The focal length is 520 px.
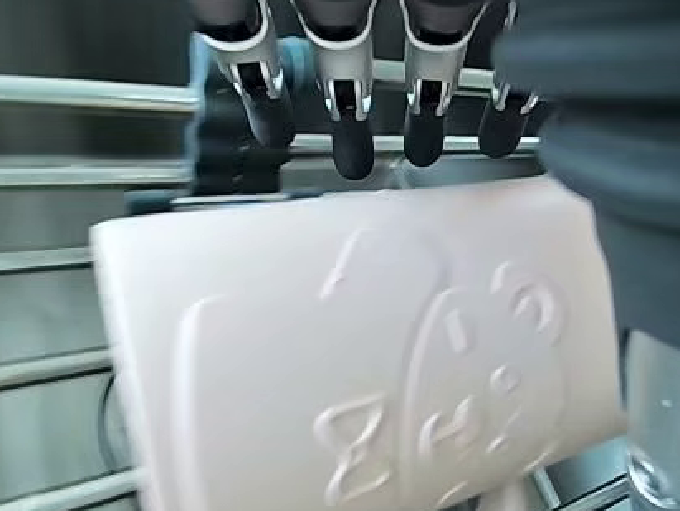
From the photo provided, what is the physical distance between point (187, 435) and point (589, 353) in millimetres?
82

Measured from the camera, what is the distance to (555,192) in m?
0.12

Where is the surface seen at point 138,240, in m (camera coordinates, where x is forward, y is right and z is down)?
(0.100, -0.035, -0.002)

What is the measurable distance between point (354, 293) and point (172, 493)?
0.04m

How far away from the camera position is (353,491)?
0.316 feet

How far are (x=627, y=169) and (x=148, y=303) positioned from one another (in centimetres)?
7.8

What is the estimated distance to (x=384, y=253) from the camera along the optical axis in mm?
103

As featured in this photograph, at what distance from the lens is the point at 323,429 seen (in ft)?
0.31

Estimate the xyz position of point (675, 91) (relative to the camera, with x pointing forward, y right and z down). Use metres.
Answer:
(0.045, 0.031, -0.016)

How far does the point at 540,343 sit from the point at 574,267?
0.02 metres

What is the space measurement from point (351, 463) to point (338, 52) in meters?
0.10

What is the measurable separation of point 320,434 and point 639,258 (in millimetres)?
62

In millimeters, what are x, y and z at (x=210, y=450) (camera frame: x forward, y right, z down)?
(90, -21, 33)

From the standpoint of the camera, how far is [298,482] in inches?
3.67

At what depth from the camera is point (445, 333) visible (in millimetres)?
102

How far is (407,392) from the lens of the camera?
0.325 ft

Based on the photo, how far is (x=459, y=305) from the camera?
10.3 cm

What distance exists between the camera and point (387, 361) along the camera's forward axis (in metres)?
0.10
